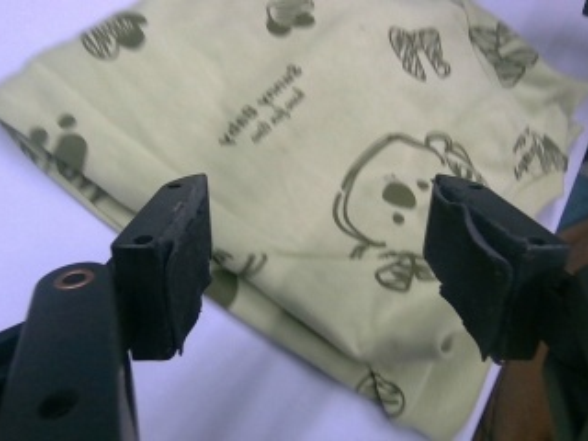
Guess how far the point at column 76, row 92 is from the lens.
18.3 cm

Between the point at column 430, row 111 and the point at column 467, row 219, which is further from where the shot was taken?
The point at column 430, row 111

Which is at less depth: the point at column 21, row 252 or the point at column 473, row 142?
The point at column 21, row 252

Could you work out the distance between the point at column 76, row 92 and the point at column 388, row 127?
15.2 cm

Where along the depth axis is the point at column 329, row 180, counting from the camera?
19.0 cm

